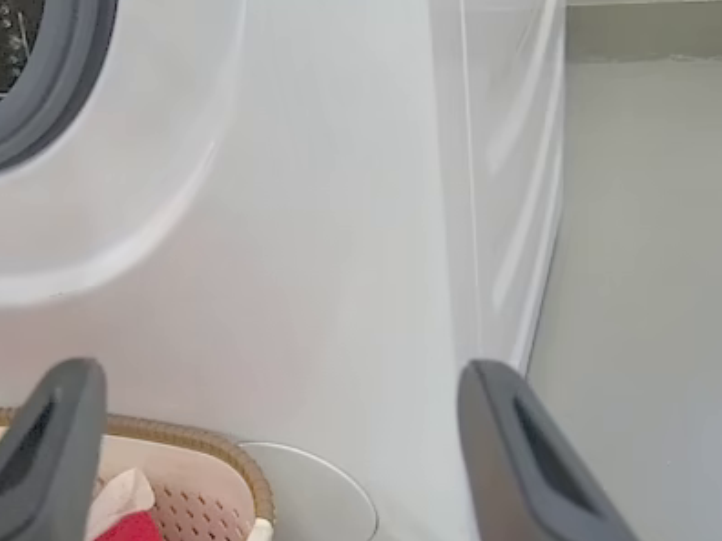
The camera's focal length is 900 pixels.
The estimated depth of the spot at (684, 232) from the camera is ninety-one centimetres.
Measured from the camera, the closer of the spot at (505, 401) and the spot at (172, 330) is the spot at (505, 401).
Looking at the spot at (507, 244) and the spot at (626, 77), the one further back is the spot at (626, 77).
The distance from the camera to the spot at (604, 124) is one hundred nine centimetres.
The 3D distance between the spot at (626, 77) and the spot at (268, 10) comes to ninety centimetres.
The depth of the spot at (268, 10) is thirty-seven centimetres.
